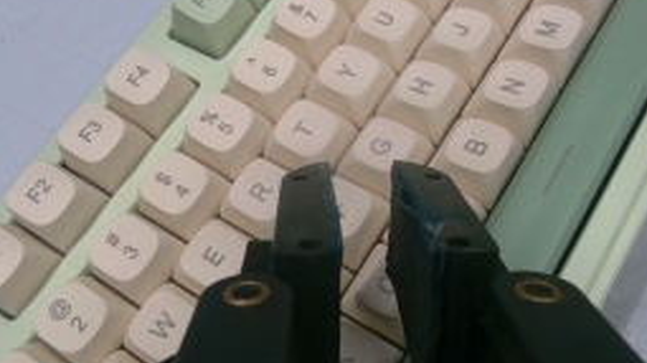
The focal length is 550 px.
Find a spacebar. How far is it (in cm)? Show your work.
Position in the image: (546, 201)
Endpoints: (553, 108), (622, 146)
Size in pixels = √((622 − 553)² + (146 − 108)²) = 79 px
True size ≈ 1.7 cm
Depth = focal length × true size ÷ size in pixels = 550 × 1.7 ÷ 79 = 11.8 cm
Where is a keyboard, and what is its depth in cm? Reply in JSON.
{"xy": [508, 62], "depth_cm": 13.3}
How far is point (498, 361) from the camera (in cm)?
7.9
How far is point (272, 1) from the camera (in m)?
0.154
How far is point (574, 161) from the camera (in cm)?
12.0
